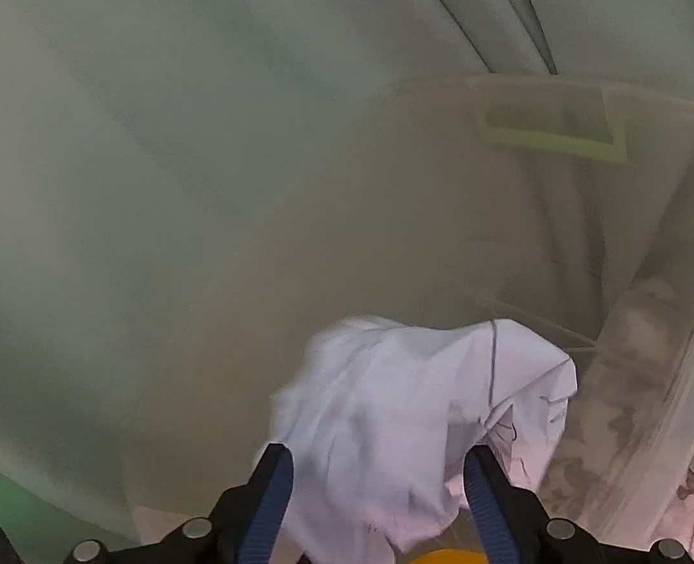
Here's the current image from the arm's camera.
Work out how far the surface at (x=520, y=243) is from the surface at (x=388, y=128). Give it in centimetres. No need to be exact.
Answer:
20
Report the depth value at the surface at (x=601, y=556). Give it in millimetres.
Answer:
53
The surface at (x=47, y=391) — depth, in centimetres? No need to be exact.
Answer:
23
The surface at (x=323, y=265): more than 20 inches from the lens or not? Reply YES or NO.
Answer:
NO
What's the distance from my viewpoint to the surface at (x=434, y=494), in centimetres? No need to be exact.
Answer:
10
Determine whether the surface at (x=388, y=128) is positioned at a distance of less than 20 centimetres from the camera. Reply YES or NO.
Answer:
NO
